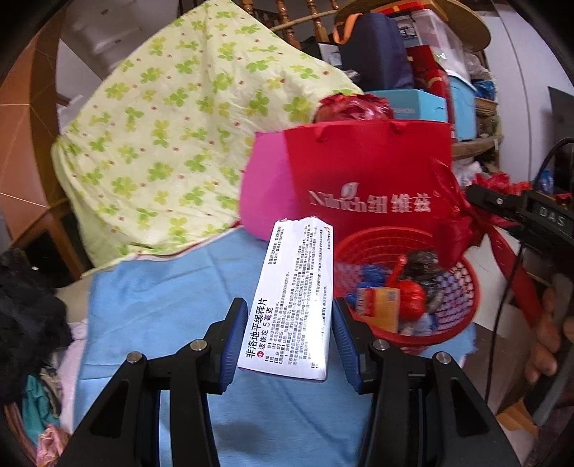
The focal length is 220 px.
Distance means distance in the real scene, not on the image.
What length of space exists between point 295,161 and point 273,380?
16.15 inches

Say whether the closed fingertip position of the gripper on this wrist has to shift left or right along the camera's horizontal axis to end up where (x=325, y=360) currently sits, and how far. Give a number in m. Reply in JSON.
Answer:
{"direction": "right", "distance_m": 0.019}

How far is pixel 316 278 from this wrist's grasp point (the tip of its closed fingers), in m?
0.024

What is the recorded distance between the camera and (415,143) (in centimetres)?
29.2

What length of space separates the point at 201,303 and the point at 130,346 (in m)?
0.228

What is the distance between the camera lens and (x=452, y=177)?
139 mm

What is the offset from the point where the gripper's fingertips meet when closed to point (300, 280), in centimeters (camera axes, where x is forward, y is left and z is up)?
(0.1, -0.8, 1.5)

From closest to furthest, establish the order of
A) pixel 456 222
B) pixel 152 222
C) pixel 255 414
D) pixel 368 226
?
pixel 456 222 → pixel 255 414 → pixel 368 226 → pixel 152 222

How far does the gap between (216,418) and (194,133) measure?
3.535 feet

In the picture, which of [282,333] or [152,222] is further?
[152,222]

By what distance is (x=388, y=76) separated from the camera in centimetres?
51.9

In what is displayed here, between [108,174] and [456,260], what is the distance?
1205 mm

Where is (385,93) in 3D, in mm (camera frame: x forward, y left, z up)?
(532, -318, 494)

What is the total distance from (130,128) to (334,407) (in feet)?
4.073

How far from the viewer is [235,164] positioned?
0.907 metres

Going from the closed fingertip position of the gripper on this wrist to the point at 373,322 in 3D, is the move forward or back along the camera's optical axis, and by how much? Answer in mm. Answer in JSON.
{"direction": "forward", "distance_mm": 138}

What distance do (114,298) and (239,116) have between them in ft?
2.637

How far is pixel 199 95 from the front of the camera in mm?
826

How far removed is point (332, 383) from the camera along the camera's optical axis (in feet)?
0.922

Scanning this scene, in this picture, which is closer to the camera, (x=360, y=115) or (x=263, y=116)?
(x=360, y=115)

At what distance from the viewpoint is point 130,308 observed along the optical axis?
0.534 meters

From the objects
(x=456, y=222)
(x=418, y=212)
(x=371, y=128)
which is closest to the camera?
(x=456, y=222)

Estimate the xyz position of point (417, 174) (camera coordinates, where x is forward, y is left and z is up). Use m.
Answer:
(0.322, -0.226, 0.127)

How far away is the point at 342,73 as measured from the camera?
576mm

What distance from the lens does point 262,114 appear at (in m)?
0.703

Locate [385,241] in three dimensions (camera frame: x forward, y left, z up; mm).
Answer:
(375, -179, 9)

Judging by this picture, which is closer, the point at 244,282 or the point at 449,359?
the point at 449,359
